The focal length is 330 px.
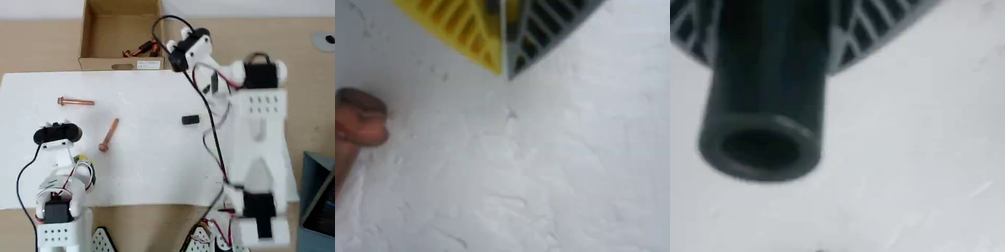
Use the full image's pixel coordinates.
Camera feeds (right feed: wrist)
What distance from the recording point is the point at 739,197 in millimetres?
275

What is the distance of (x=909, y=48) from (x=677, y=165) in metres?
0.207

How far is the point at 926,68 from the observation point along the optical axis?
0.904 ft

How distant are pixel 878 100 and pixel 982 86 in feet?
0.301

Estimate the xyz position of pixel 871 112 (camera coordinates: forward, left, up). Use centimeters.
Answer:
(27.7, -2.8, 1.1)

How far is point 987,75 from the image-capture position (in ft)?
0.925

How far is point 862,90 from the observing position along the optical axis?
272 millimetres

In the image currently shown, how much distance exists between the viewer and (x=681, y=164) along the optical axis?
266 mm

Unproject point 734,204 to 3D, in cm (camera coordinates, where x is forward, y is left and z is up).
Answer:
(27.6, 8.4, -6.4)

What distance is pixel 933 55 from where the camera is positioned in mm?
274

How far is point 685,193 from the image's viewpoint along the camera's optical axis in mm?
270

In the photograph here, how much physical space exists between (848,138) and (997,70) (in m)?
0.140

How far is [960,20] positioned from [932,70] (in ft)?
0.149

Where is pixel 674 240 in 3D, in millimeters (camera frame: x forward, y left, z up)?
(275, 133, -93)

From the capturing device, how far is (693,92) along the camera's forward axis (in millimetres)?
257

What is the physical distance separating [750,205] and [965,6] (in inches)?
9.42

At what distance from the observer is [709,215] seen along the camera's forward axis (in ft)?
0.903

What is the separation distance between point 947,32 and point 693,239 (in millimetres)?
269
